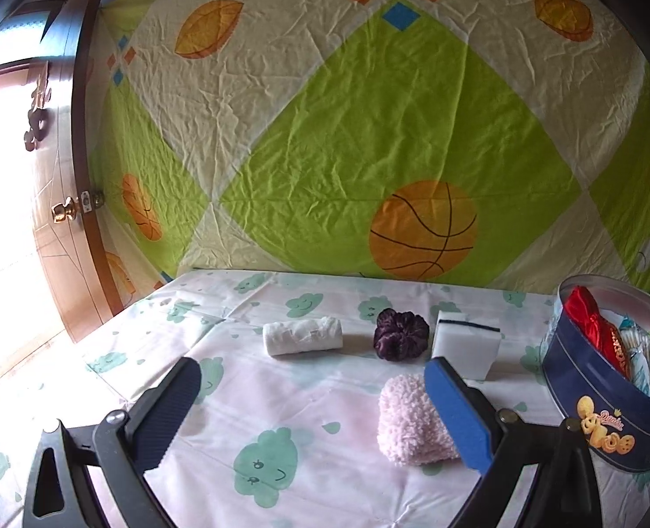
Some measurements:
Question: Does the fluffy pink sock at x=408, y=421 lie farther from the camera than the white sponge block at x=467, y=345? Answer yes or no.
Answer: no

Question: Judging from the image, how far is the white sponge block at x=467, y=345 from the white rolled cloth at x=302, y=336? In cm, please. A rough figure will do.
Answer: 15 cm

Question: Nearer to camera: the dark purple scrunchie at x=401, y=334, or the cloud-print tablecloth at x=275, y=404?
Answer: the cloud-print tablecloth

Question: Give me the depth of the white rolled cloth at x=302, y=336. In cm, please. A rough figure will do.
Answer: 25 cm

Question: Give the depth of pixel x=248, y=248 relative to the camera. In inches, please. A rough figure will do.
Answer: 17 in

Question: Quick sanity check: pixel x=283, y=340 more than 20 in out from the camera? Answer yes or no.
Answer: no

